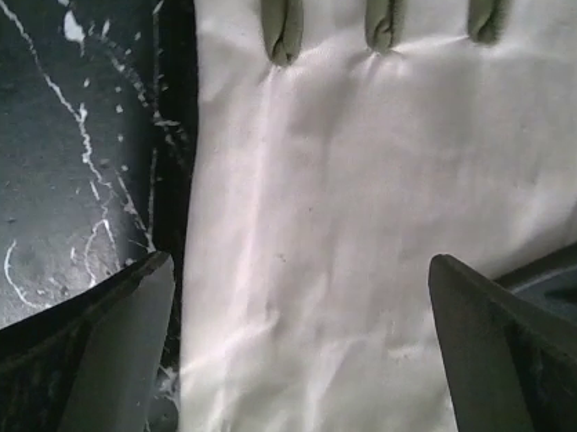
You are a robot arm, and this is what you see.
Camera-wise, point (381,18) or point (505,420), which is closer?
point (505,420)

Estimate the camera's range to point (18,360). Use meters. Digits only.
0.076

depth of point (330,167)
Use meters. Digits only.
0.201

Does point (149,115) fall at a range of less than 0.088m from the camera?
No

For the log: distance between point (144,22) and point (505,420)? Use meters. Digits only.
0.164

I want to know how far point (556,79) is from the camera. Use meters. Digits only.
0.178

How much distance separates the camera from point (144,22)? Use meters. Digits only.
0.187

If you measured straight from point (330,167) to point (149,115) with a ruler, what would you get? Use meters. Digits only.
0.070

